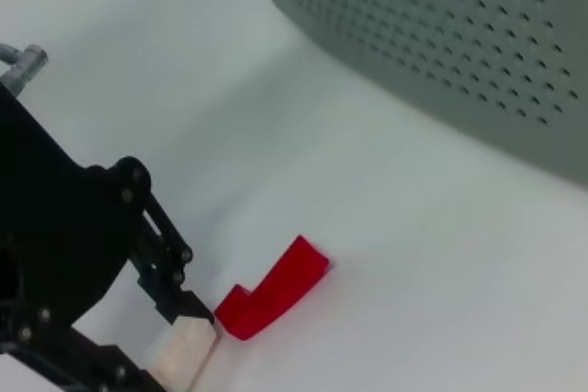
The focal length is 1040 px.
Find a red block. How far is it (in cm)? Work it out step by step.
Pixel: (247, 312)
Edge pixels: (224, 328), (319, 252)
Apparent span = sqrt((319 - 224)**2 + (328 - 252)**2) = 122 px
Actual span ~ 4.9 cm
Depth = focal length * actual span / apparent span = 1040 * 4.9 / 122 = 41.8 cm
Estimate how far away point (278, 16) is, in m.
0.603
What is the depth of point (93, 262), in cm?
36.7
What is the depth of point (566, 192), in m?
0.405
